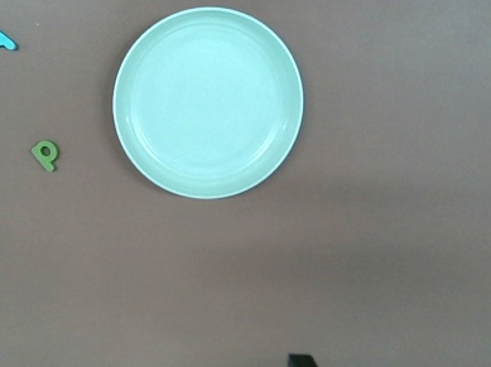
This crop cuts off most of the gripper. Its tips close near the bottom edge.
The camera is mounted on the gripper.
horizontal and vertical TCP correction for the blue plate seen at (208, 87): 0.045 m right; 0.124 m up
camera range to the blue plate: 0.523 m
